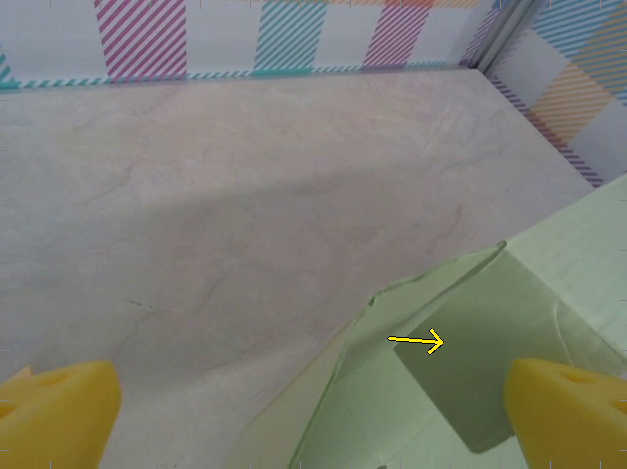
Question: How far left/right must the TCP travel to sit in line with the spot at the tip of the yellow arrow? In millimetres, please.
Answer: Maybe 36 millimeters right.

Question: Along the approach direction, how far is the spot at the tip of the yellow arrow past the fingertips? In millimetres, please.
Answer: Approx. 15 millimeters.

